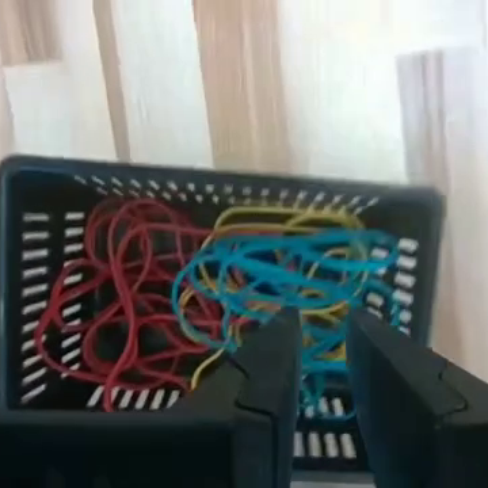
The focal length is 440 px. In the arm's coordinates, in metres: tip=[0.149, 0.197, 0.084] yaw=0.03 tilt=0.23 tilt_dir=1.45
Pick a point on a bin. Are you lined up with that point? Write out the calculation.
Bin: pixel (37, 271)
Spot straight below the gripper: (300, 263)
Gap right in the image ≈ -0.103 m
Gap up in the image ≈ 0.001 m
Image right, in the arm's axes = (cos(yaw), sin(yaw)) = (cos(0.03), sin(0.03)) = (1.000, 0.030)
Image up, in the arm's axes = (-sin(yaw), cos(yaw)) = (-0.030, 1.000)
Move = gap right × image right + gap up × image up = -0.103 × (1.000, 0.030) + 0.001 × (-0.030, 1.000) = (-0.103, -0.002) m
Goal = tip + move = (0.149, 0.197) + (-0.103, -0.002) = (0.046, 0.195) m
Length of the move = √((-0.103)² + (-0.002)²) = 0.103 m
Lined up (within 0.02 m)? 0.103 ≥ 0.02, so no
